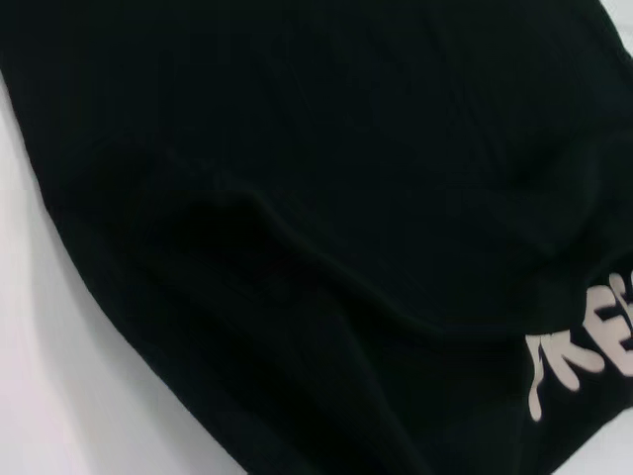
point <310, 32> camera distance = 34.8 centimeters
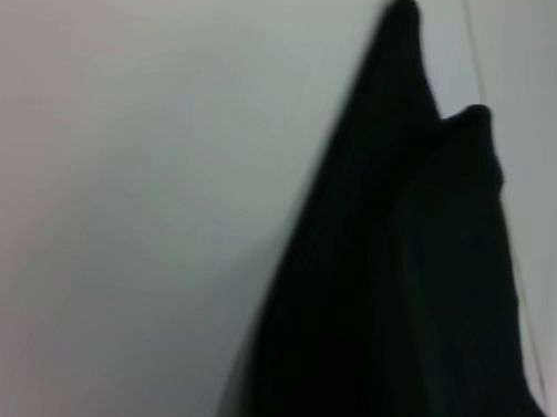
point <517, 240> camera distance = 44.7 centimeters
